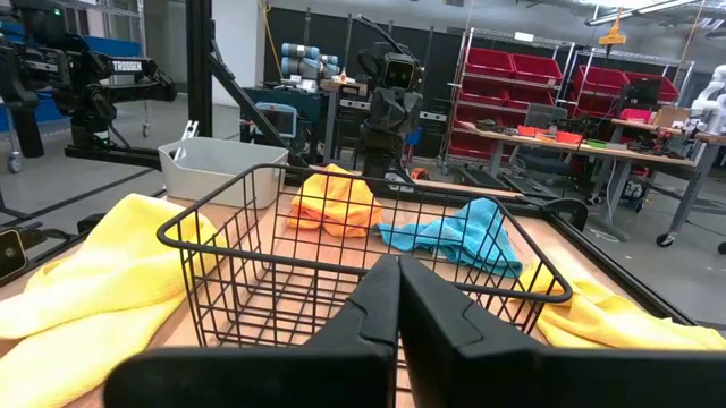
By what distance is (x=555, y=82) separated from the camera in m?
3.947

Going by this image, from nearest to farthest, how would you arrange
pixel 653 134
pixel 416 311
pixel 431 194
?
pixel 416 311 < pixel 431 194 < pixel 653 134

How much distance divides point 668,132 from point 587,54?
1415 mm

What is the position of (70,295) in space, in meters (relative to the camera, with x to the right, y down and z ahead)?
(-0.252, 0.077, 0.311)

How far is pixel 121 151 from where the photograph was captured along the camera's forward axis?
2.508 ft

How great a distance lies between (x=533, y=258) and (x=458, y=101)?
3852mm

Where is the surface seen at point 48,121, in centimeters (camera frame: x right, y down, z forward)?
(-287.2, -75.9, 329.6)

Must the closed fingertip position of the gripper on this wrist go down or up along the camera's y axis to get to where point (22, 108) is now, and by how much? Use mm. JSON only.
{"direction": "up", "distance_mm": 167}

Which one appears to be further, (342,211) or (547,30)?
(547,30)

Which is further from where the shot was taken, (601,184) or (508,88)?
(508,88)

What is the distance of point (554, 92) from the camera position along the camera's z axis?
4.019 m

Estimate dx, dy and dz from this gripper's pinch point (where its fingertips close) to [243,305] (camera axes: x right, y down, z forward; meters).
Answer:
(-0.135, 0.083, 0.265)

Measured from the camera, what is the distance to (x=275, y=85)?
2683 millimetres

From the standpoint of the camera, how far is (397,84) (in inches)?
23.21

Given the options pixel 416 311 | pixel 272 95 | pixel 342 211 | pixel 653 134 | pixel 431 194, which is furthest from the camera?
pixel 653 134

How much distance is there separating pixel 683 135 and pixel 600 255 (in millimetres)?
3228

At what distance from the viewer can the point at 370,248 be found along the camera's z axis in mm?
534

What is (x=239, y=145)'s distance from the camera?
69.6cm

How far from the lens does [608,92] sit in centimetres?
377.4

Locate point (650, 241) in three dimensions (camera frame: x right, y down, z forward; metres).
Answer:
(2.351, 0.300, 3.010)

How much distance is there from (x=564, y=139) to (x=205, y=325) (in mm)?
3159

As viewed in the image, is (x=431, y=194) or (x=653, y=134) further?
(x=653, y=134)

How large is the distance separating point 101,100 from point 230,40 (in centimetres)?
396.2

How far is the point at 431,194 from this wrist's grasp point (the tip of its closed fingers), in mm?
660

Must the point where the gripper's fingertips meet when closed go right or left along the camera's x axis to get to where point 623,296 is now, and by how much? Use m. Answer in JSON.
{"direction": "right", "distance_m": 0.335}

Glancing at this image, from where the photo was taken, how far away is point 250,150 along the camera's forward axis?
695 mm

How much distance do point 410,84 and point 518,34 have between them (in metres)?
4.104
